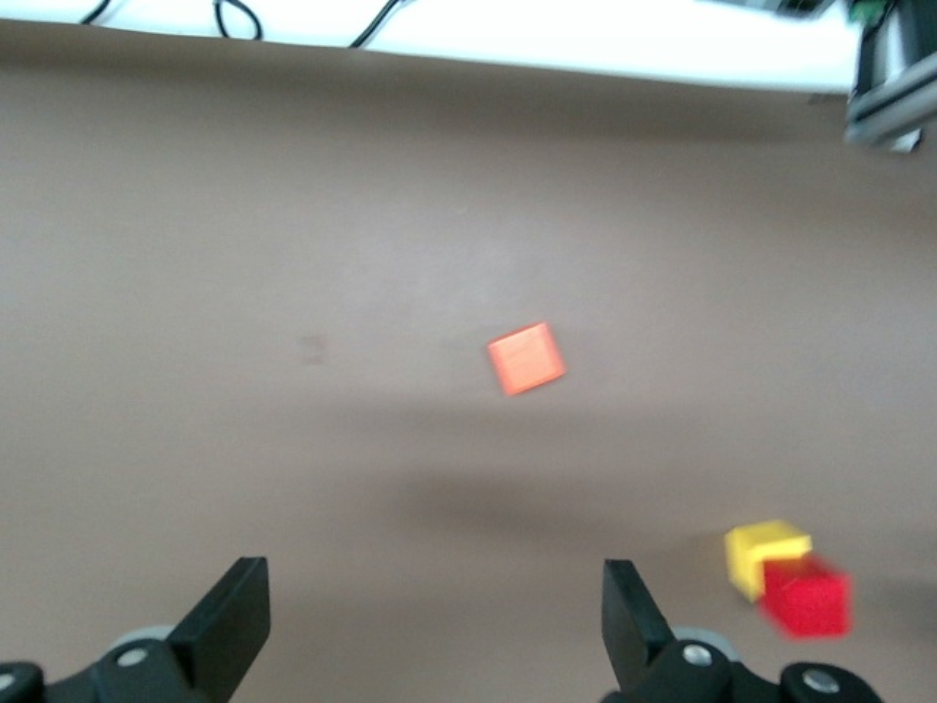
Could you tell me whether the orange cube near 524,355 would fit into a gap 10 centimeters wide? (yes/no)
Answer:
yes
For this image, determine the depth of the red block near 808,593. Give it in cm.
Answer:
46.5 centimeters
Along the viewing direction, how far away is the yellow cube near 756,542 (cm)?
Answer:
52.5 centimeters
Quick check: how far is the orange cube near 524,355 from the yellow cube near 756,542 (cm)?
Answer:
27.9 centimeters
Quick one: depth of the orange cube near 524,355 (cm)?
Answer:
51.2 centimeters
